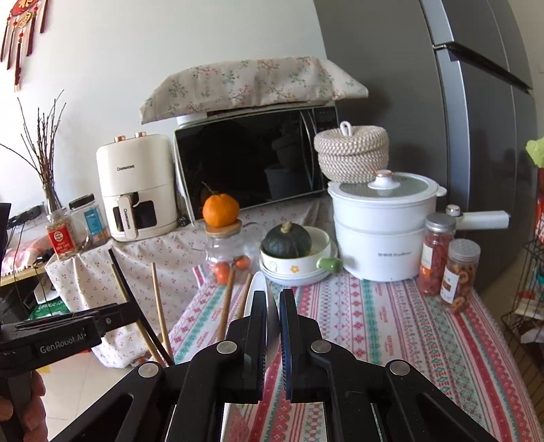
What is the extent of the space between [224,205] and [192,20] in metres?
0.817

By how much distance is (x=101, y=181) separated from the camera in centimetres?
60.5

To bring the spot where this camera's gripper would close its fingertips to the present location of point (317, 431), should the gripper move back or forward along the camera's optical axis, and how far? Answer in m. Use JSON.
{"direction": "forward", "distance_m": 0.094}

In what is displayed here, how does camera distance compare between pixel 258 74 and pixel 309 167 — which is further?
pixel 309 167

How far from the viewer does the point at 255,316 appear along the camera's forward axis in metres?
0.094

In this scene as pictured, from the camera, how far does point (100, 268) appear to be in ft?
2.021

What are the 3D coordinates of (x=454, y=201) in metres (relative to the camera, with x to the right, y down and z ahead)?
(0.478, -0.071, 0.536)

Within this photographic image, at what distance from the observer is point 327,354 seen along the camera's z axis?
0.245ft

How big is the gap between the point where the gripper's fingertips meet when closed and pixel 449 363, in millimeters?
322

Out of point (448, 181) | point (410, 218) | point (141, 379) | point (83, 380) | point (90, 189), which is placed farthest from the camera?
point (90, 189)

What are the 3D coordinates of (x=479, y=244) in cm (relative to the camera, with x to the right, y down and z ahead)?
(63.1, 4.8, 57.5)

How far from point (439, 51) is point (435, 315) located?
23.89 inches

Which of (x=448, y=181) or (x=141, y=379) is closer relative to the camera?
(x=141, y=379)

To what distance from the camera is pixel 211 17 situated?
2.343 feet

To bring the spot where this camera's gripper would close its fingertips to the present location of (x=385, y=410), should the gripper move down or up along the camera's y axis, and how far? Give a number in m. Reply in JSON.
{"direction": "down", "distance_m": 0.018}

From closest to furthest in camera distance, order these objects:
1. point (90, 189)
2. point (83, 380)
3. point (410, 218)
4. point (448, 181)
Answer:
point (410, 218), point (448, 181), point (83, 380), point (90, 189)

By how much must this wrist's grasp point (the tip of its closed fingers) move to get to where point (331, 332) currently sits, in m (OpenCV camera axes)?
(0.095, 0.134, 0.251)

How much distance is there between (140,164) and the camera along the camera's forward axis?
602 mm

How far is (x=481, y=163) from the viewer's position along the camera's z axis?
0.477 m

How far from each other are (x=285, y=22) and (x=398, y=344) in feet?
3.795

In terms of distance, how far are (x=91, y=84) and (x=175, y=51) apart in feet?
1.175

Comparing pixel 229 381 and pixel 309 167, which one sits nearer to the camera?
pixel 229 381

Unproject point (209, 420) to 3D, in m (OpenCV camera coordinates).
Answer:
(-0.015, 0.045, 0.045)

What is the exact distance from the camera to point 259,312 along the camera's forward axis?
0.318 ft

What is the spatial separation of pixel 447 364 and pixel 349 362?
326 millimetres

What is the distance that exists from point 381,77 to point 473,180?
429 mm

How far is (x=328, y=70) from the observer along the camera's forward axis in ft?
1.920
